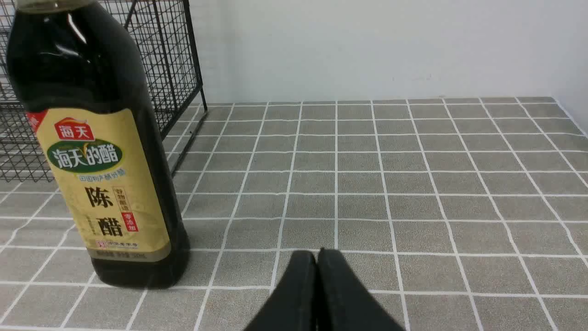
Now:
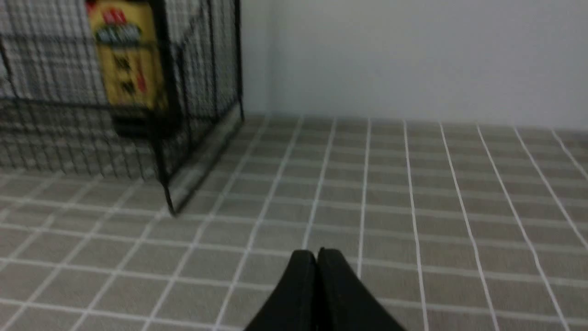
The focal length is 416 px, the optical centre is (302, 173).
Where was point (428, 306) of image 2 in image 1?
[406, 294]
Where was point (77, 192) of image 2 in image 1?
[38, 203]
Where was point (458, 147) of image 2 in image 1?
[426, 123]
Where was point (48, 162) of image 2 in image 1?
[3, 171]
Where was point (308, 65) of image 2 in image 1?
[269, 50]
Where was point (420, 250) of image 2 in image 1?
[394, 233]
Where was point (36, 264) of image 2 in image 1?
[1, 285]
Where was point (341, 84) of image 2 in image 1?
[304, 67]
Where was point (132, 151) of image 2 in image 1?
hidden
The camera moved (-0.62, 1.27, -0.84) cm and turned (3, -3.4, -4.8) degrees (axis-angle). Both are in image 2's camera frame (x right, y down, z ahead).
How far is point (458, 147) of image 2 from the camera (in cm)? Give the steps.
Match in image 1: (426, 123)
Lens distortion: small
Corrected for the turn = (426, 123) rotated by (-3, 3.4, 4.8) degrees = (456, 156)
Shift in y = 156 − 147 = 9 px, too small to triangulate
Depth by eye ≈ 56.3 cm
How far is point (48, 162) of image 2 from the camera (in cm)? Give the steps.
Match in image 1: (3, 171)
Lens distortion: small
Corrected for the turn = (3, 171) rotated by (-3, 3.4, 4.8) degrees = (39, 169)
Shift in x = 39 − 48 = -9 px, too small to triangulate
Depth by eye ≈ 53.5 cm
